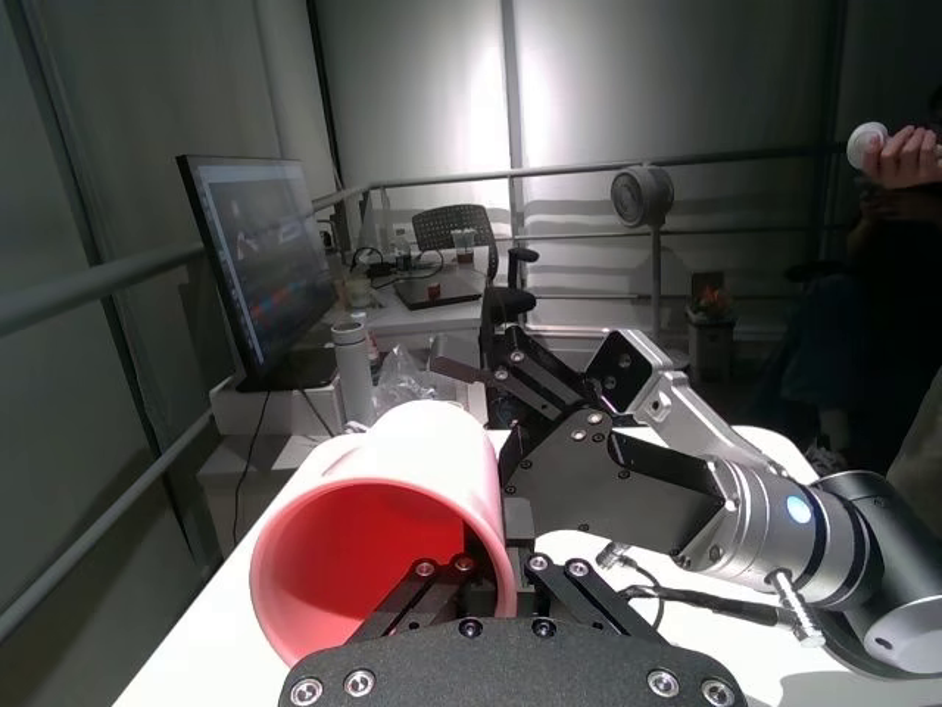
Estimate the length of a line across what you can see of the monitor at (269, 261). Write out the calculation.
Physical span ~ 36.3 cm
Edge pixels: (237, 158), (295, 340)
Span in the image = sqrt((295 - 237)**2 + (340 - 158)**2) = 191 px
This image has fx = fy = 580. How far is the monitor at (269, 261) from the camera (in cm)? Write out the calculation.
Distance from the camera = focal length * physical span / span in the image = 580 * 36.3 / 191 = 110.2 cm
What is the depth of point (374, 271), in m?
2.171
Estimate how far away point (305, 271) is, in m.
1.351
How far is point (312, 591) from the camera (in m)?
0.181
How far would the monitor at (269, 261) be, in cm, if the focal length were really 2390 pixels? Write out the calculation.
Distance from the camera = focal length * physical span / span in the image = 2390 * 36.3 / 191 = 454.2 cm
